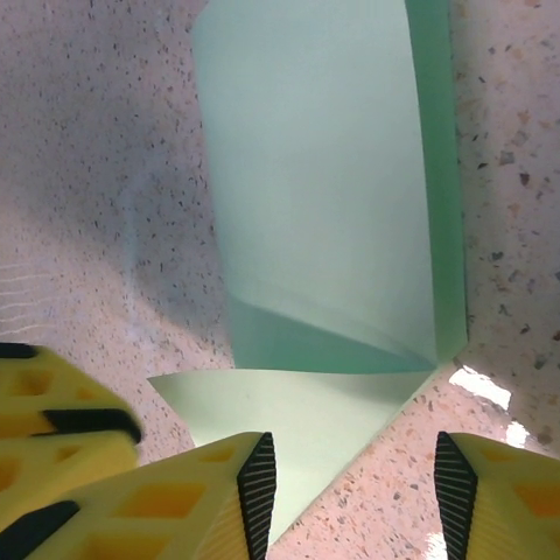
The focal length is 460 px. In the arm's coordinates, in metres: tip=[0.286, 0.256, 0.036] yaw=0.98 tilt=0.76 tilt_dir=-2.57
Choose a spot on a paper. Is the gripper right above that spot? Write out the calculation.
Paper: pixel (331, 156)
Going straight down, the gripper lands at: (433, 405)
Gap right in the picture ≈ -0.028 m
Gap up in the picture ≈ 0.062 m
Picture right, in the arm's axes = (cos(yaw), sin(yaw)) = (cos(0.98), sin(0.98)) = (0.557, 0.830)
Picture up, in the arm's axes = (-sin(yaw), cos(yaw)) = (-0.830, 0.557)
Move = gap right × picture right + gap up × picture up = -0.028 × (0.557, 0.830) + 0.062 × (-0.830, 0.557) = (-0.067, 0.011) m
Target = tip + move = (0.286, 0.256) + (-0.067, 0.011) = (0.219, 0.267) m
Distance to move = √((-0.067)² + 0.011²) = 0.068 m
Lined up (within 0.02 m)? 0.068 ≥ 0.02, so no
